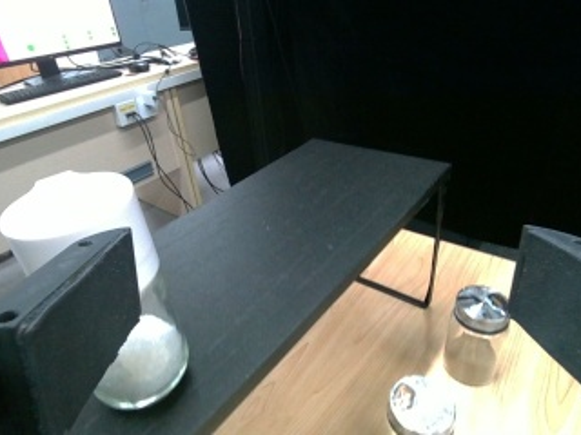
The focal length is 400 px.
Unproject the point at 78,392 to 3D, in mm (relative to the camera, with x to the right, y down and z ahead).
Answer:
(-37, 30, 67)

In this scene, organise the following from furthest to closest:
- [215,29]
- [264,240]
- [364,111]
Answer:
[215,29], [364,111], [264,240]

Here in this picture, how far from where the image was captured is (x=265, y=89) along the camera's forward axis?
56.86 inches

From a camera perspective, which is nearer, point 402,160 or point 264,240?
point 264,240

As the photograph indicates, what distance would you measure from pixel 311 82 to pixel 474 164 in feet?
1.986

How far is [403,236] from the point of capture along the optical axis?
2.414 feet

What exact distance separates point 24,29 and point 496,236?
1767 mm

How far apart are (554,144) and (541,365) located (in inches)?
22.56

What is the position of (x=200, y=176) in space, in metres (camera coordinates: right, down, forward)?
(-0.522, -0.237, 2.279)

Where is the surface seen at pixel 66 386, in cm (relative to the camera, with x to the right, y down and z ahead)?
(-3.7, 2.8, 6.3)

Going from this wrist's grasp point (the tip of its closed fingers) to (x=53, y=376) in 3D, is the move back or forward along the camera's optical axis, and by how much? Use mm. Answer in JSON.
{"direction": "back", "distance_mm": 54}

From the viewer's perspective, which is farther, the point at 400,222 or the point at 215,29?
the point at 215,29

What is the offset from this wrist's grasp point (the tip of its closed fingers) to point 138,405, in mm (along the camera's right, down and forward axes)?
(-91, 98, 104)

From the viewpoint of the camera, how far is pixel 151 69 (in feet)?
5.371

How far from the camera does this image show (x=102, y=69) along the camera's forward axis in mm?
1687

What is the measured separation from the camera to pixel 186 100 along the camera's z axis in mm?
1754

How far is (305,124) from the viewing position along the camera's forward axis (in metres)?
1.439

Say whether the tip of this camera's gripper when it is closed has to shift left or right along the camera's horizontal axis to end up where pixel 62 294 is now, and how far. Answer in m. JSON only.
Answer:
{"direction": "left", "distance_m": 0.043}

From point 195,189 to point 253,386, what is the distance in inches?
70.85

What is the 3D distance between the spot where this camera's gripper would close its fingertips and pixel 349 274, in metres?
0.213

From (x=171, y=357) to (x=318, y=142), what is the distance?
0.413 m

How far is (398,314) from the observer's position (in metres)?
0.589

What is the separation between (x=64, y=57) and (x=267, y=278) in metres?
1.871

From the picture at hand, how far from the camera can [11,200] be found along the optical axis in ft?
4.406

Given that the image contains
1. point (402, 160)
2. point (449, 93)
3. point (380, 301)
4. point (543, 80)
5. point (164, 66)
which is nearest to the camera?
point (402, 160)

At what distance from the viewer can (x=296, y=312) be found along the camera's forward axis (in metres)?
0.285

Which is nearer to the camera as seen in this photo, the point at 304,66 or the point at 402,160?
the point at 402,160
